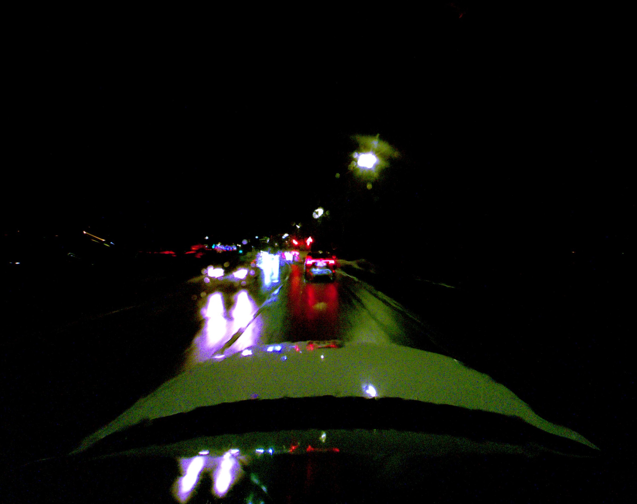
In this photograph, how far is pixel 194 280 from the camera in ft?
38.7

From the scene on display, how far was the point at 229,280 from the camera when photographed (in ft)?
37.0

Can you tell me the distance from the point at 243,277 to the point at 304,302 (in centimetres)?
534

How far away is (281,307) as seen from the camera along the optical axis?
6.69m

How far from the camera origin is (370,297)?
7901 millimetres

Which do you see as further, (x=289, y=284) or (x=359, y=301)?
(x=289, y=284)

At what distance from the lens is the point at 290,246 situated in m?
39.7

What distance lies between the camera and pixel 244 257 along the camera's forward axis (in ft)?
42.9

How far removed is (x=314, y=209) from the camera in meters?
38.6

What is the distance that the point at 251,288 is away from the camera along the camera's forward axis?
11.7m

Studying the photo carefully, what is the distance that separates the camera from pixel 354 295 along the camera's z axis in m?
8.34

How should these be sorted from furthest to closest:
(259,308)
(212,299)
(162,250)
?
(162,250) > (212,299) > (259,308)

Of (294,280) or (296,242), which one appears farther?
(296,242)

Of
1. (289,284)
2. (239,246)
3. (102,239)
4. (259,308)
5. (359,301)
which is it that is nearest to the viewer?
(259,308)

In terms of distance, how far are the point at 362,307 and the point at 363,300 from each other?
0.86 m

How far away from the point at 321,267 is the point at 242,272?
12.9ft

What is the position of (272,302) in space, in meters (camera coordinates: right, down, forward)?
(-1.55, 1.58, 7.38)

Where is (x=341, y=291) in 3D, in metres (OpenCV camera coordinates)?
(0.72, 1.54, 9.05)

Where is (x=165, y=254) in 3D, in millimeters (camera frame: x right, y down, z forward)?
(-12776, 295, 19265)

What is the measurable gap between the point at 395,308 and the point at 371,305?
0.63 metres

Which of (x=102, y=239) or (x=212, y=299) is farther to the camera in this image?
(x=102, y=239)

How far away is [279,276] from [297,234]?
45014 millimetres

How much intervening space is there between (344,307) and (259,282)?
268 inches
